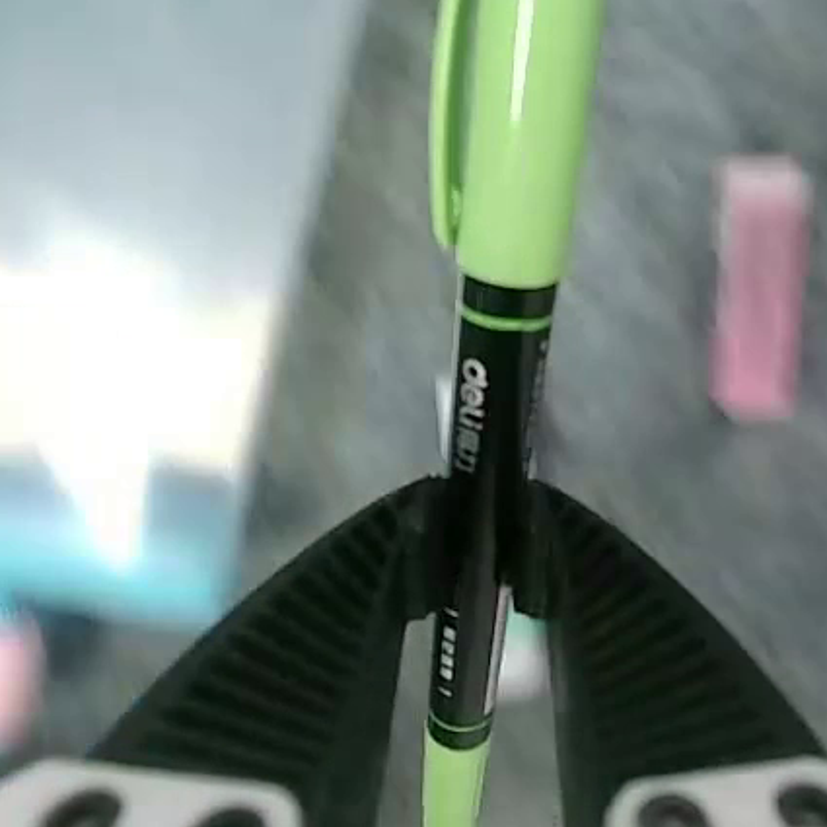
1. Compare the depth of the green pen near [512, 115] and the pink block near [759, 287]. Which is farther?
Farther: the pink block
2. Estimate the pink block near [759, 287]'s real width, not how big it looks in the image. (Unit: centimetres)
2.2 cm, roughly.
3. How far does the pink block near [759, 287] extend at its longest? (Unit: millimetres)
It's about 65 mm long.
